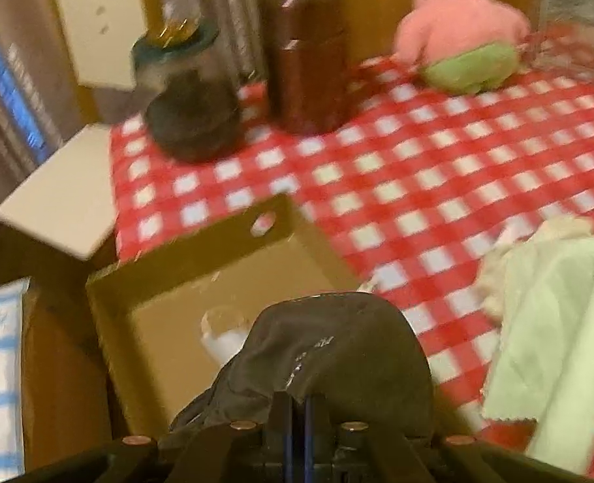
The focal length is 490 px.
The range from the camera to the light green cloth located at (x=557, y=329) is 15 centimetres.
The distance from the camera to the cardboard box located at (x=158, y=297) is 48 centimetres.
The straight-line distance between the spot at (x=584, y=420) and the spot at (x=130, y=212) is 53 centimetres.
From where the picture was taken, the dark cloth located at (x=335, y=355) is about 17 centimetres away.
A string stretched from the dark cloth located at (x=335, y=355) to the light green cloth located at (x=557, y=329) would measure 8 centimetres.
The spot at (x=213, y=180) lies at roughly 59 centimetres from the camera.
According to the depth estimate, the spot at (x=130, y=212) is 57 centimetres from the camera.
